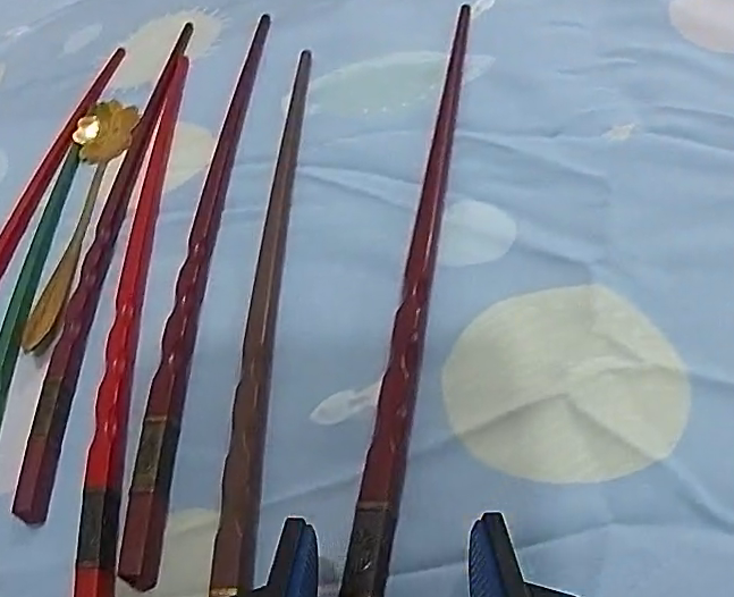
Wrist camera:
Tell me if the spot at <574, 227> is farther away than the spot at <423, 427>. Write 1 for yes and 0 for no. 1
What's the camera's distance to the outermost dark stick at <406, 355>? 16.1 centimeters
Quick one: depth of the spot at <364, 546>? 13.2 centimeters
